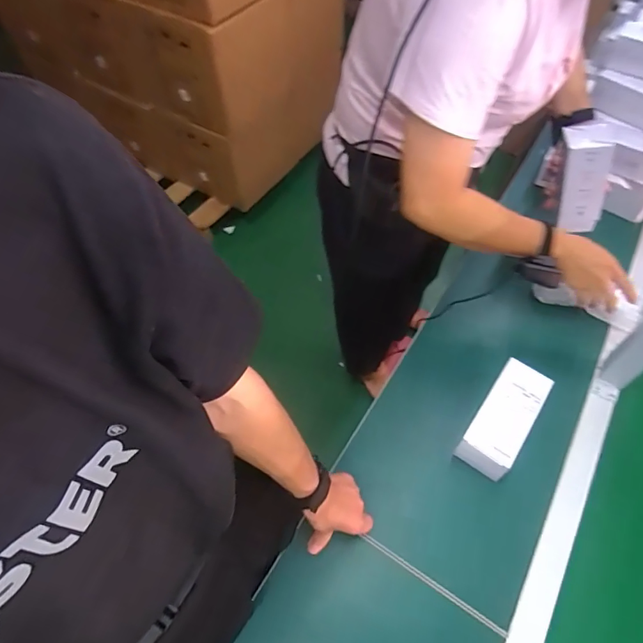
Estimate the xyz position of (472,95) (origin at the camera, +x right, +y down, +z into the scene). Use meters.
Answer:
(0.179, -0.267, 0.499)

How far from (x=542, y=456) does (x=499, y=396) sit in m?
0.147

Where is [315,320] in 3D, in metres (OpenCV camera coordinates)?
(-0.017, -0.009, 1.704)

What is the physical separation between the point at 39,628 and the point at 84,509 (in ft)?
0.252

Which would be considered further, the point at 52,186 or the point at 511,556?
the point at 511,556

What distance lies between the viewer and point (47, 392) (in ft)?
0.764

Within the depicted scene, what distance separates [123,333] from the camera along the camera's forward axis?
0.854ft

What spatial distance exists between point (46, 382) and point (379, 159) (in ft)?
2.052

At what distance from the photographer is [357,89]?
2.210ft

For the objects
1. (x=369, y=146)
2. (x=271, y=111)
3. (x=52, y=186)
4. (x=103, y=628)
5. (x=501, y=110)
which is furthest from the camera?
(x=271, y=111)

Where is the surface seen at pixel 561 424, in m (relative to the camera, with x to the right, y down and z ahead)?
(0.407, 0.172, 0.746)

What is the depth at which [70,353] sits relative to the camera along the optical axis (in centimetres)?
24.1

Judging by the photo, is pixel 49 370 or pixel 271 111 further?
pixel 271 111

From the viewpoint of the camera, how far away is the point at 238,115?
1.817m

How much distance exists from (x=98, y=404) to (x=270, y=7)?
166.7 centimetres

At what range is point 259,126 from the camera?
1.844 metres

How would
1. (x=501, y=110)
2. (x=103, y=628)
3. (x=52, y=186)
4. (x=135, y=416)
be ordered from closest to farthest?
(x=52, y=186) → (x=135, y=416) → (x=103, y=628) → (x=501, y=110)

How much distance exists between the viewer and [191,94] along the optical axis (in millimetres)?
1519

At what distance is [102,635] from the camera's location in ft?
1.109

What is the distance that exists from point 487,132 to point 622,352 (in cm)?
41.5

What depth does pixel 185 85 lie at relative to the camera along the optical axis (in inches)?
58.99

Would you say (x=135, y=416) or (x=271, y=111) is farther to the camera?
(x=271, y=111)

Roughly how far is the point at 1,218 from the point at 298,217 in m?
1.710
